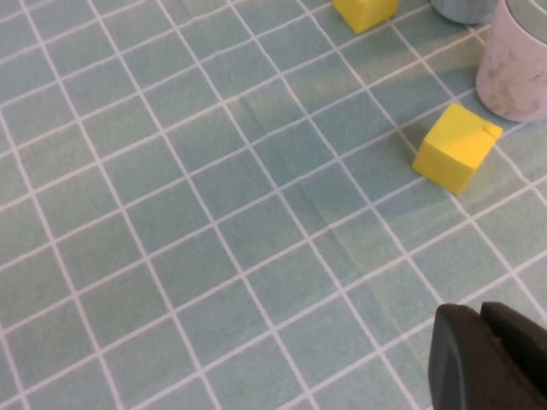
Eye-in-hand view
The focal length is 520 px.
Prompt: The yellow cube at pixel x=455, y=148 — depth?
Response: 313 millimeters

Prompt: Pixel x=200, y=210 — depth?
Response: 340 millimeters

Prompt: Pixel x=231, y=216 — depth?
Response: 337 millimeters

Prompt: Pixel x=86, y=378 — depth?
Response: 298 millimeters

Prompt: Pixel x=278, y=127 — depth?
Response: 365 millimeters

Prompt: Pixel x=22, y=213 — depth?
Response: 342 millimeters

